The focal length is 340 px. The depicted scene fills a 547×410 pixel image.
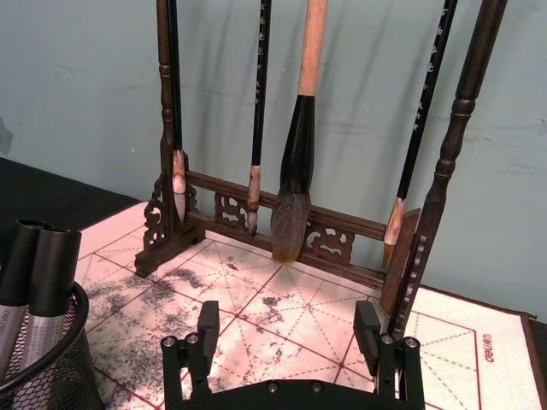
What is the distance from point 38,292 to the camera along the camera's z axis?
0.17 meters

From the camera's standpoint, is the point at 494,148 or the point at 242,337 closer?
the point at 242,337

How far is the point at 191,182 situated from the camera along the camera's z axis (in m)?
0.34

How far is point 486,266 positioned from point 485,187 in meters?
0.09

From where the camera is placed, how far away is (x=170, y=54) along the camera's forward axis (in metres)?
0.29

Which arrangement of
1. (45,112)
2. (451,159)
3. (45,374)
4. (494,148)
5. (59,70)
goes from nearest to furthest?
(45,374)
(451,159)
(494,148)
(59,70)
(45,112)

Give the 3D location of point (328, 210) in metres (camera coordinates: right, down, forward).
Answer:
(0.048, 0.005, 0.282)

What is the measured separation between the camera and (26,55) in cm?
51.5

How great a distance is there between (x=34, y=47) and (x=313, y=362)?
584 millimetres

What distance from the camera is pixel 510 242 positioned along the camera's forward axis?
324 mm

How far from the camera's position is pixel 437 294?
34.9cm

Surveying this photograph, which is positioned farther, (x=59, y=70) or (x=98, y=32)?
(x=59, y=70)

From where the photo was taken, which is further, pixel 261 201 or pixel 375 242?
pixel 375 242

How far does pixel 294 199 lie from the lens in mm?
261

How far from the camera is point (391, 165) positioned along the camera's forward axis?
34.8 centimetres

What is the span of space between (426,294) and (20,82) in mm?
670

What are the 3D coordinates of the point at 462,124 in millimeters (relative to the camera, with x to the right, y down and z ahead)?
(120, -51, 210)

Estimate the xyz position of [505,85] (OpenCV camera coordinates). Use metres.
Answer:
(0.199, -0.102, 0.284)

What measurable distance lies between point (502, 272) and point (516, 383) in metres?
0.12

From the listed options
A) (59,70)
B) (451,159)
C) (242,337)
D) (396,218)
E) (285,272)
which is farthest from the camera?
(59,70)

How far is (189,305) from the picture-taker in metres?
0.31

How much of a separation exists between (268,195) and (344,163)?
0.12 m

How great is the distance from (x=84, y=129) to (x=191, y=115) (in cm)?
21.5
